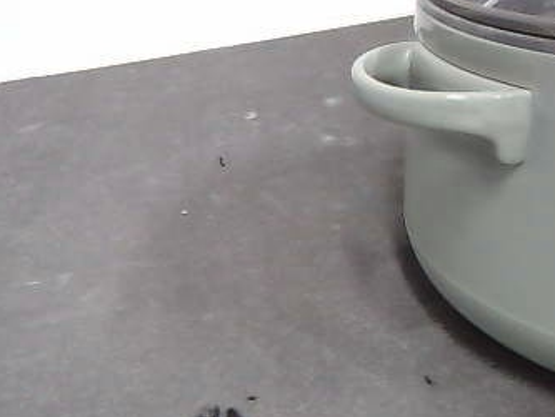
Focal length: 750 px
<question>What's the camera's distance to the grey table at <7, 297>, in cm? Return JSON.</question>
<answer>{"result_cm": 39.8}</answer>
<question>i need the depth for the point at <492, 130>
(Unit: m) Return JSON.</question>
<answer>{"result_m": 0.254}</answer>
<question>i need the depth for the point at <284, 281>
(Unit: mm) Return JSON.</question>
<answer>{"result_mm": 386}</answer>
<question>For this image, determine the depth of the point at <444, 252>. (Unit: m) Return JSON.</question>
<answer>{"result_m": 0.317}</answer>
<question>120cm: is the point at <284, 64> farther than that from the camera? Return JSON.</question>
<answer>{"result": false}</answer>
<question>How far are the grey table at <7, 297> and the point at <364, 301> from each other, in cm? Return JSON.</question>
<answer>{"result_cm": 19.1}</answer>
